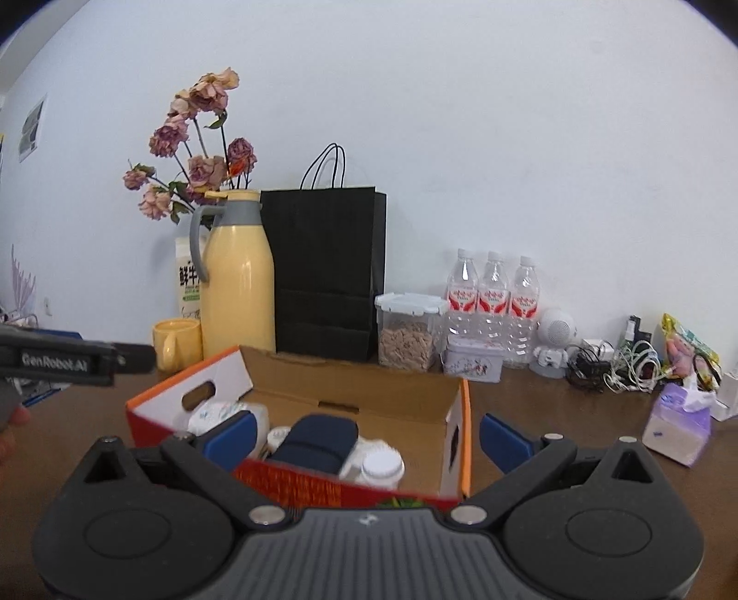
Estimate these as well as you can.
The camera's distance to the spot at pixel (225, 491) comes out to 6.2 cm.
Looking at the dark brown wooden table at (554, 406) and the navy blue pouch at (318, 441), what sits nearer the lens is the navy blue pouch.
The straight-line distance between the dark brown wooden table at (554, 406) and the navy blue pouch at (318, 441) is 38.7 cm.
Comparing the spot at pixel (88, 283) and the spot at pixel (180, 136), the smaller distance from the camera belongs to the spot at pixel (180, 136).
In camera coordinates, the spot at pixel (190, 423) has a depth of 32.6 cm.
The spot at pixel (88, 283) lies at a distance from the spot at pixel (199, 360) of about 89.6 cm.
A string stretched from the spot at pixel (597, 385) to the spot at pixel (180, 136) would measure 93.3 cm.
